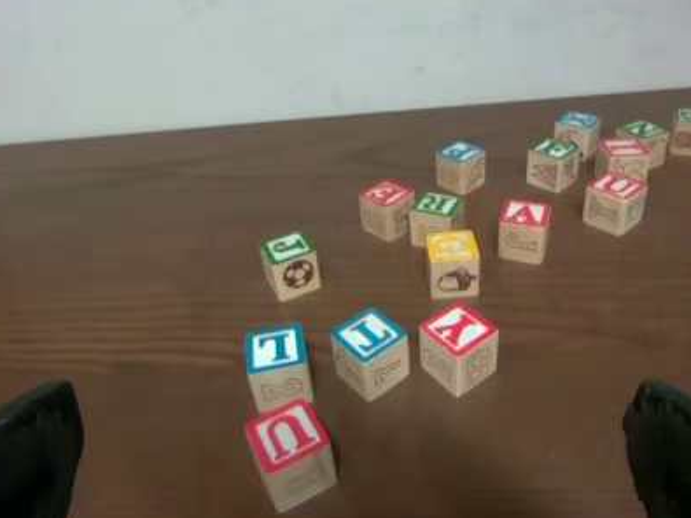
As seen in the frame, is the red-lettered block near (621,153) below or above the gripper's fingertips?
The red-lettered block near (621,153) appears above the gripper's fingertips in the frame.
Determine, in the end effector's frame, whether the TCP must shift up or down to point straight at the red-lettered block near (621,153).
In the tool frame, pointing straight at the red-lettered block near (621,153) requires the gripper to move down.
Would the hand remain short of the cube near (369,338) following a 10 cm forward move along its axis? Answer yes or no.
Yes.
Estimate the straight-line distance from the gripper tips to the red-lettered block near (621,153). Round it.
The gap between the jaw tips and the red-lettered block near (621,153) is about 40 cm.
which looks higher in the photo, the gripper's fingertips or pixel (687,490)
The gripper's fingertips are higher in the photo.
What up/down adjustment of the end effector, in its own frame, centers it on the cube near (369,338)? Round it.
In the gripper's frame, the vertical correction needed to align with the cube near (369,338) is 11 cm down.
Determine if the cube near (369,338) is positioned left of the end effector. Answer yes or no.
No.
